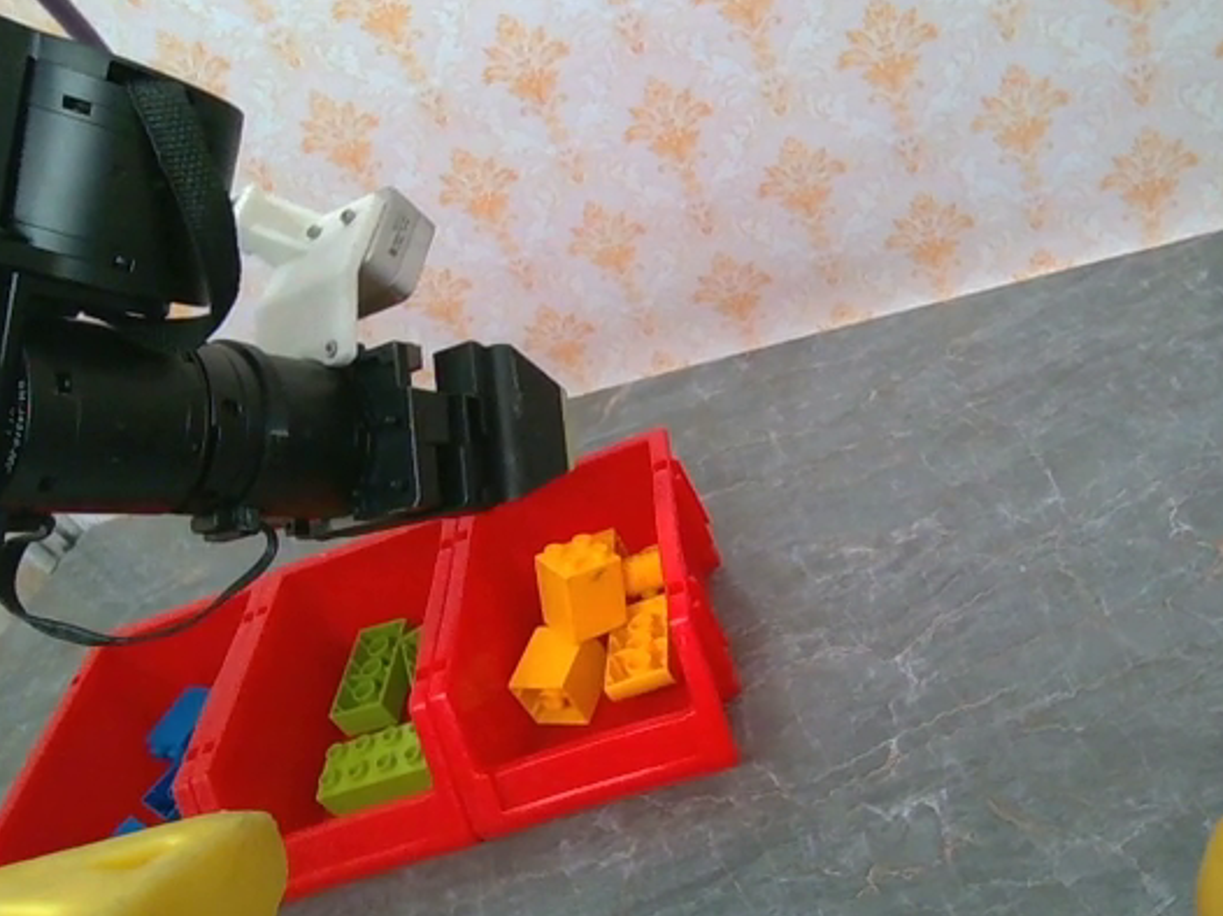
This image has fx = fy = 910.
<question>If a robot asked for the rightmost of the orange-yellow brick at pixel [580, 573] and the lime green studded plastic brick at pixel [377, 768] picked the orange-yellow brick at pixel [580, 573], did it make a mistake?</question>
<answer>No.</answer>
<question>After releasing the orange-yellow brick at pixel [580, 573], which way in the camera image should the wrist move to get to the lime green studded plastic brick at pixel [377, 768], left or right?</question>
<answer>Left.</answer>
